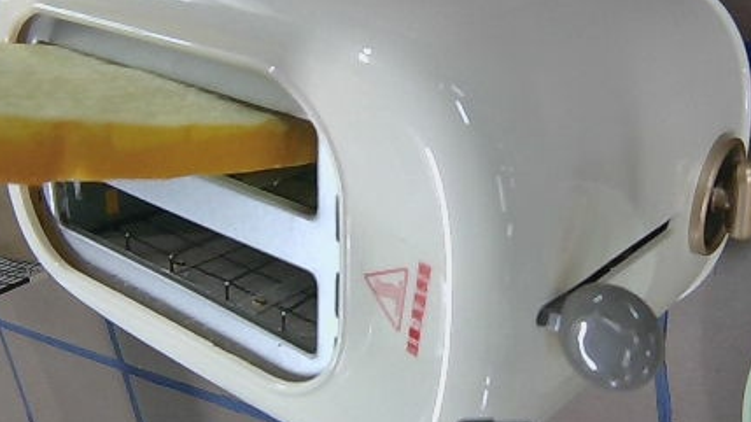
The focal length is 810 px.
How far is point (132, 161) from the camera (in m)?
0.185
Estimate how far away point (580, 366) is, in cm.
18.1
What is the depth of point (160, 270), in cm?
26.8
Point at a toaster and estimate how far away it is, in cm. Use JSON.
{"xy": [527, 107], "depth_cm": 18.7}
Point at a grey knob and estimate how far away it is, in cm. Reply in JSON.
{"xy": [610, 331], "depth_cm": 17.4}
